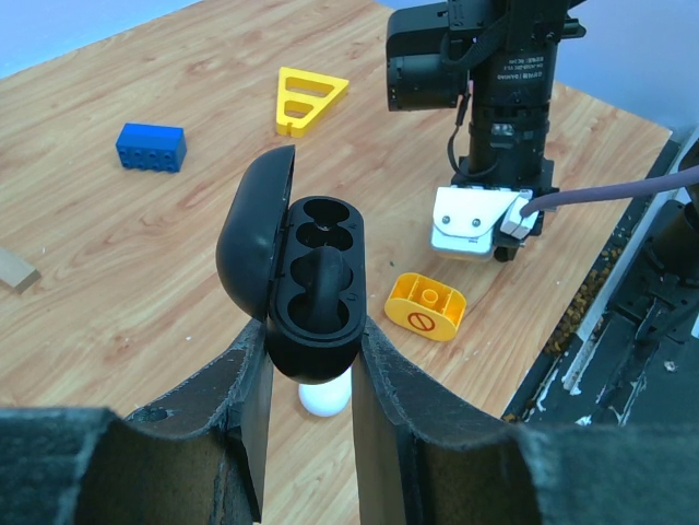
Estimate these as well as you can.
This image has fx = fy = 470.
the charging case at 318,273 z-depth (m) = 0.115
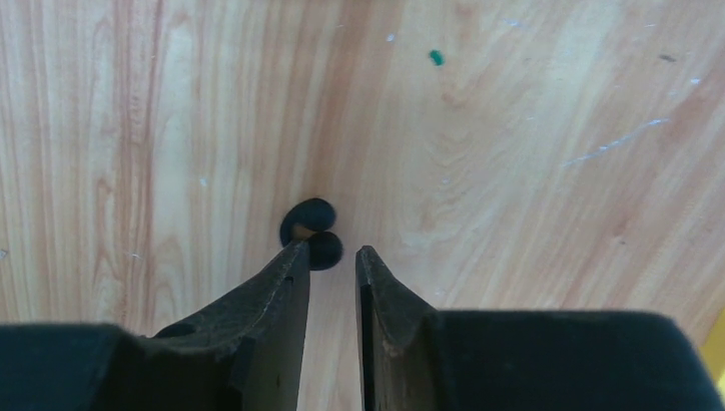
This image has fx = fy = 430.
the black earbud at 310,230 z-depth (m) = 0.159
